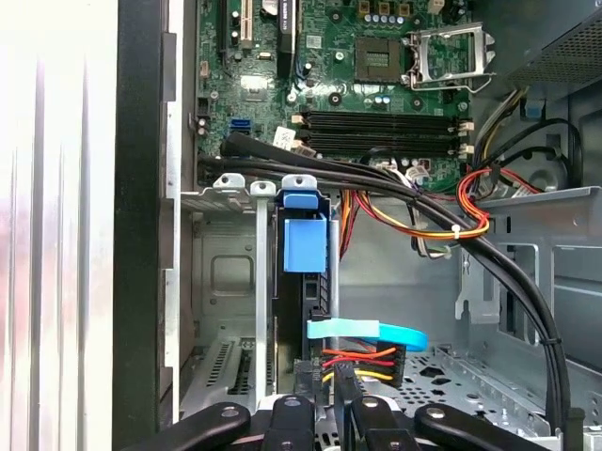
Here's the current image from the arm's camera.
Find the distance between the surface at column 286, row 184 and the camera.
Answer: 18.3 cm, roughly.
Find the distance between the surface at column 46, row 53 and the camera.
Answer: 32.5 cm, roughly.
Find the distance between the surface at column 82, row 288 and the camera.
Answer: 32.6 cm, roughly.
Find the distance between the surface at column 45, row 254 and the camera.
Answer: 32.3 cm, roughly.
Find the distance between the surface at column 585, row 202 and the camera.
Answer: 21.6 cm, roughly.
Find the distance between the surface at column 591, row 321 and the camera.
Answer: 26.2 cm, roughly.
